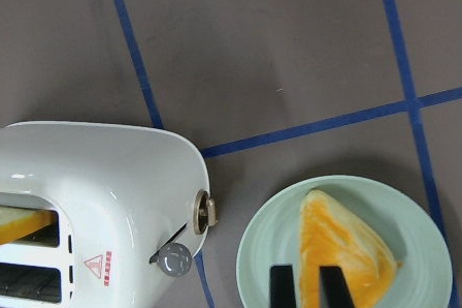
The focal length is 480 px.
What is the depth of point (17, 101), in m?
0.49
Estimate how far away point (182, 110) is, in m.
0.47
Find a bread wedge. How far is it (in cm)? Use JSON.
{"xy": [344, 255], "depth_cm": 41.8}
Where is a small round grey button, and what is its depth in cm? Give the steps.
Position in the image: (175, 258)
Edge pixels: (161, 248), (188, 271)
Size in pixels = √((188 - 161)² + (271 - 248)²) = 35 px
Real size ≈ 2.4 cm
Distance = focal length × real size / size in pixels = 480 × 2.4 / 35 = 32.9 cm
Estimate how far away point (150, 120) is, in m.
0.47
